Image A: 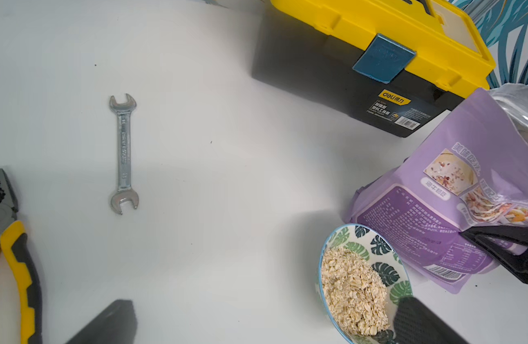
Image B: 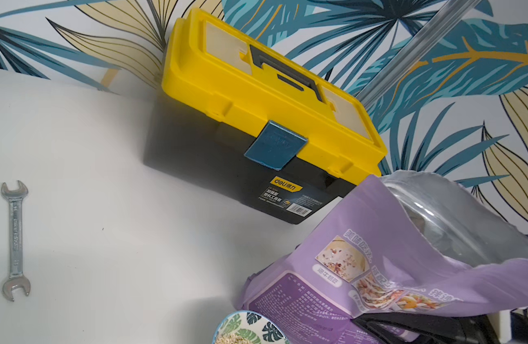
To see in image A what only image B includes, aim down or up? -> Up.
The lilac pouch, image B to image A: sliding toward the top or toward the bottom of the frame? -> Toward the top.
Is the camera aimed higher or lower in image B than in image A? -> Higher.
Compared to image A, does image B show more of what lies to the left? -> No.
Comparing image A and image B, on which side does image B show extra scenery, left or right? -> Right.
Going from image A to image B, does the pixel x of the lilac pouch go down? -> Yes.
